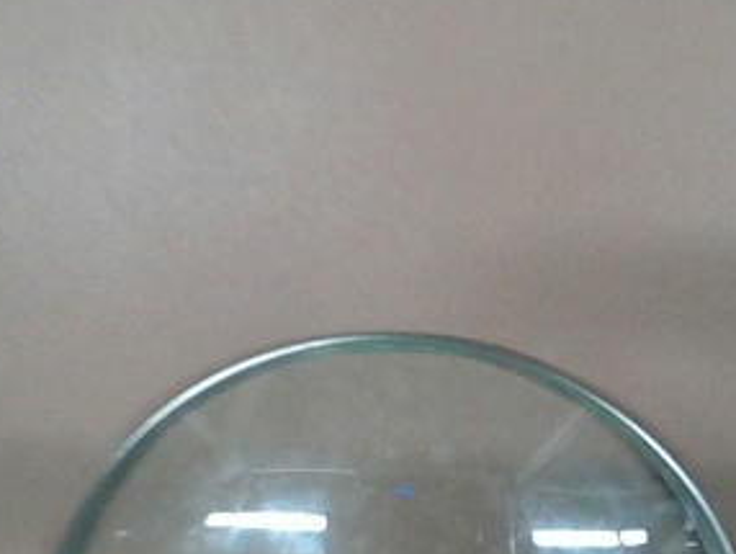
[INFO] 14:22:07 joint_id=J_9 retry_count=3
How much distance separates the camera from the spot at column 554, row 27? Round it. 31 centimeters
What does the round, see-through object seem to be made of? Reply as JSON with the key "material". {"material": "glass"}
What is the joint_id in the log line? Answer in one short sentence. The joint_id is J_9.
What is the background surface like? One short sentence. It is a plain, smooth, brownish-grey surface.
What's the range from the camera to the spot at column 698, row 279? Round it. 32 centimeters
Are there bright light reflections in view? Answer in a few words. Yes, there are.
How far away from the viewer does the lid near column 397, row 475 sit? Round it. 33 centimeters
